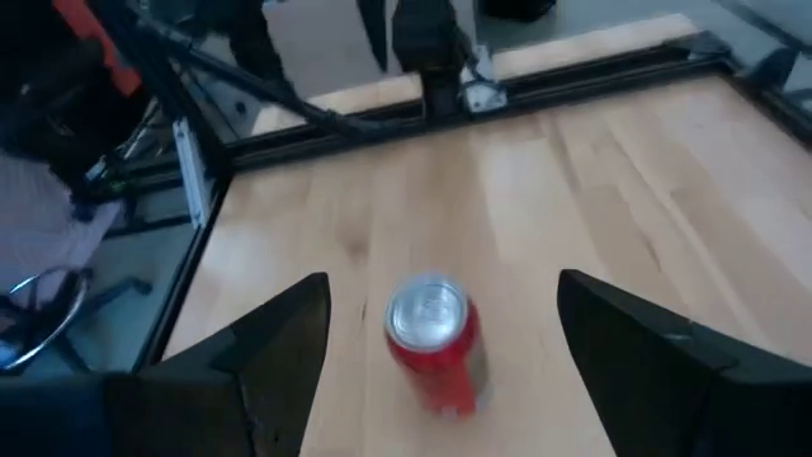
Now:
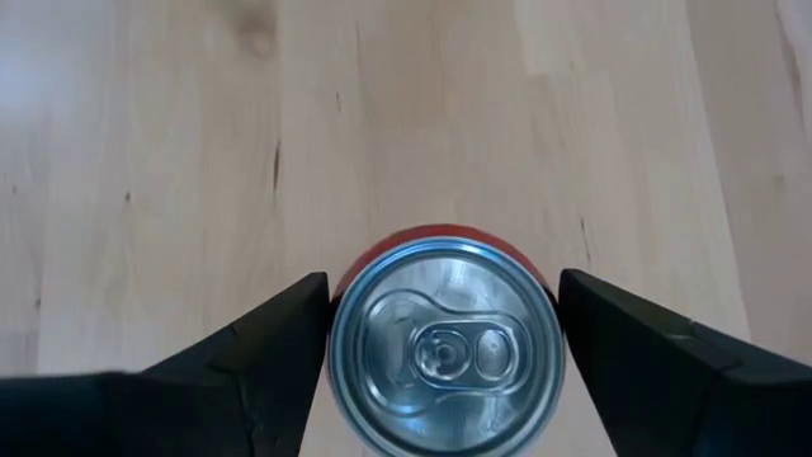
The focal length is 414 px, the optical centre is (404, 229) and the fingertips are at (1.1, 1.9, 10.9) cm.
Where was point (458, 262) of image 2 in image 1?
[437, 288]
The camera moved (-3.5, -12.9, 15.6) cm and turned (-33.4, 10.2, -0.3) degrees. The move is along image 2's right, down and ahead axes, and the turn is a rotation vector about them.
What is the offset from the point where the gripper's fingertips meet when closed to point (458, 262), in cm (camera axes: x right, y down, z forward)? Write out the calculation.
Same point in image 1: (437, 288)
Lens distortion: small
Without the rotation = (437, 288) rotated by (33.4, -10.2, 0.3) degrees = (361, 33)
Disparity in y = 33 − 262 = -229 px
Pixels from centre = 33 − 229 = -196 px
Depth = (focal length × move down − pixels from centre × move ahead) ÷ disparity = (414 × (-12.9) − (-196) × 15.6) ÷ (-229) = (-5340.6 − (-3057.6)) ÷ (-229) = -2283 ÷ (-229) = 10.0 cm
Right of the camera = (x − centre x) × depth ÷ focal length = (458 − 404) × 10.0 ÷ 414 = 1.3 cm
Down from the camera = (y − centre y) × depth ÷ focal length = (262 − 229) × 10.0 ÷ 414 = 0.8 cm
From the fingertips = (right, down, depth) − fingertips = (1.3, 0.8, 10.0) − (1.1, 1.9, 10.9) = (0.2, -1.1, -0.9) cm
Is that point where the fingertips would close? maybe
